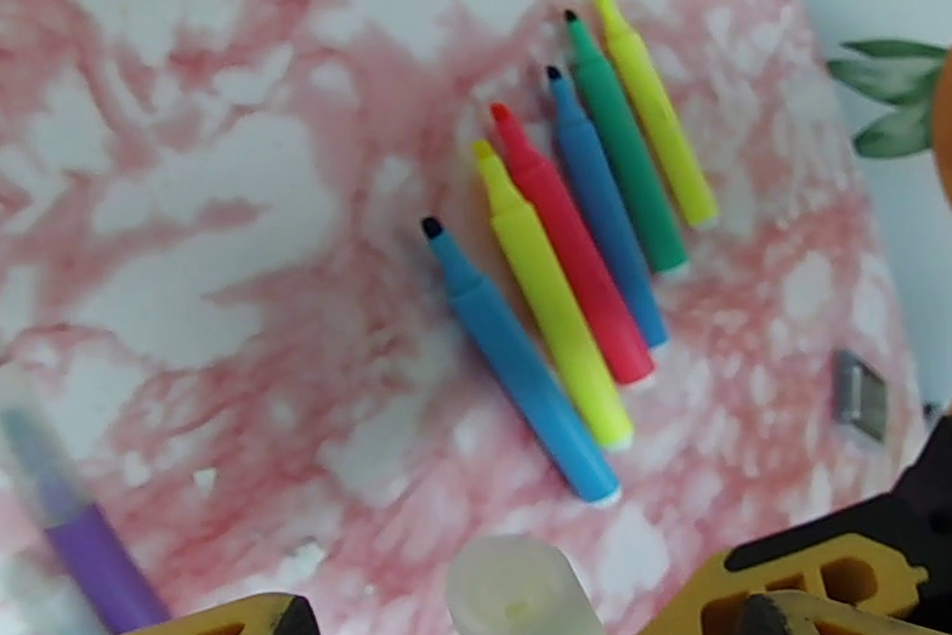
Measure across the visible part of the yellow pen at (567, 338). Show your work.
Real size: about 11.9 cm
Opposite edges: (477, 142), (618, 447)
Apparent size = sqrt((618 - 477)^2 + (447 - 142)^2) = 336 px
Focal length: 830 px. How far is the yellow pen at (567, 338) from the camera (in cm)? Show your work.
Depth = focal length * real size / apparent size = 830 * 11.9 / 336 = 29.4 cm
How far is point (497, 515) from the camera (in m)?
0.26
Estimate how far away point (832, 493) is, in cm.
45.9
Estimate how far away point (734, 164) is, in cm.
43.7
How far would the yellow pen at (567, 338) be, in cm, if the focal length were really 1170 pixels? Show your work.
Depth = focal length * real size / apparent size = 1170 * 11.9 / 336 = 41.4 cm
